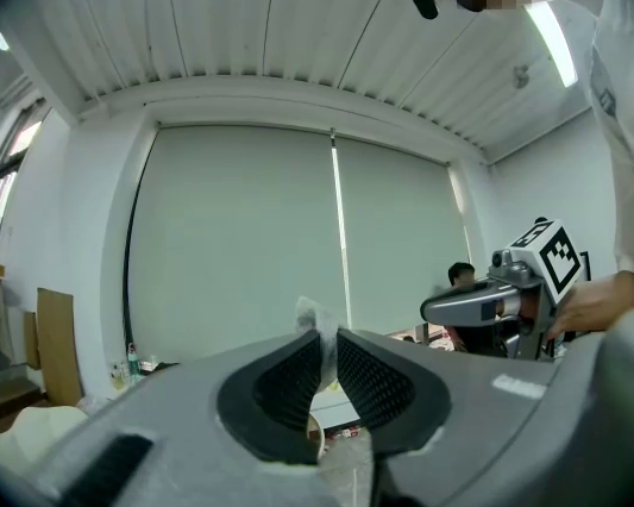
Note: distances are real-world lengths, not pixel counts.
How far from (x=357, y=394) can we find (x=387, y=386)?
0.031 m

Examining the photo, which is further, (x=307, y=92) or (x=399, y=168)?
(x=399, y=168)

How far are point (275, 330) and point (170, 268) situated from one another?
0.886 m

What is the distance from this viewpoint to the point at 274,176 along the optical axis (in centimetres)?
137.8

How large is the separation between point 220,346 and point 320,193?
55.37 inches

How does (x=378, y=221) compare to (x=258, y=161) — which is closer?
(x=258, y=161)

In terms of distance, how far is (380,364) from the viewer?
0.070 m

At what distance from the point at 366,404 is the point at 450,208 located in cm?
252.5

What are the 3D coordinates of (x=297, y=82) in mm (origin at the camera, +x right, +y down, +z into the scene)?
(-188, -1579, 1265)

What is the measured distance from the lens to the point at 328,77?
1236 mm

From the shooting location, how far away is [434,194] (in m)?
1.842

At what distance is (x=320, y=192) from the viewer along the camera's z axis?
4.774 ft

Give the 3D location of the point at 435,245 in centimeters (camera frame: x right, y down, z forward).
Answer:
(128.4, -7.4, 172.3)

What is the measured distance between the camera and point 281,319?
1241 mm

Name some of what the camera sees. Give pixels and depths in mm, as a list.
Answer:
- tea bag (314, 315): 117 mm

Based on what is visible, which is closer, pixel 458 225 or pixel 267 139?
pixel 267 139

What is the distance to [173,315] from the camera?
106.4 cm

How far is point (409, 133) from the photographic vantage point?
1.648 m
